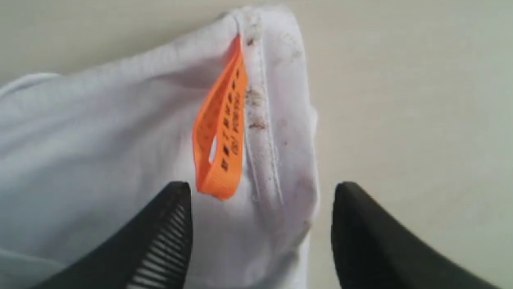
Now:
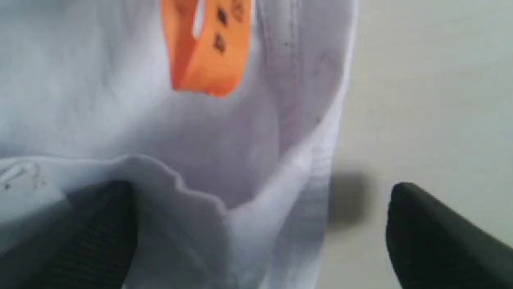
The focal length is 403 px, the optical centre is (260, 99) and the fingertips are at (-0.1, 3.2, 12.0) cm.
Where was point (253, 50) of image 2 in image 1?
[246, 185]
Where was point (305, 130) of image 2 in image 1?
[293, 236]
